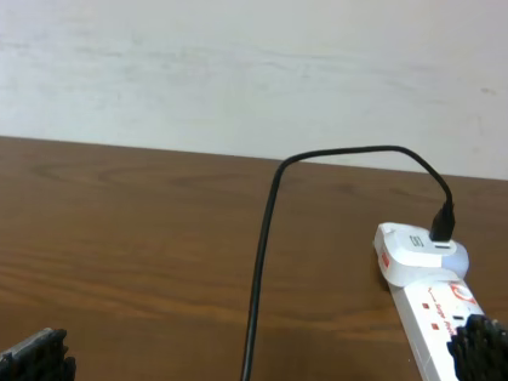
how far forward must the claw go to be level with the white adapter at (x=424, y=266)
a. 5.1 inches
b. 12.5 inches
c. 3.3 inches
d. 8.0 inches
d
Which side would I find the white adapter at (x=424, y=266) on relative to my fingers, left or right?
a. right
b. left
a
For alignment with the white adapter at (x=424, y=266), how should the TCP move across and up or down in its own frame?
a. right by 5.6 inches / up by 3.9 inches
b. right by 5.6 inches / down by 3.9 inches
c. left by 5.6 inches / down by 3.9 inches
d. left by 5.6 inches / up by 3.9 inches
b
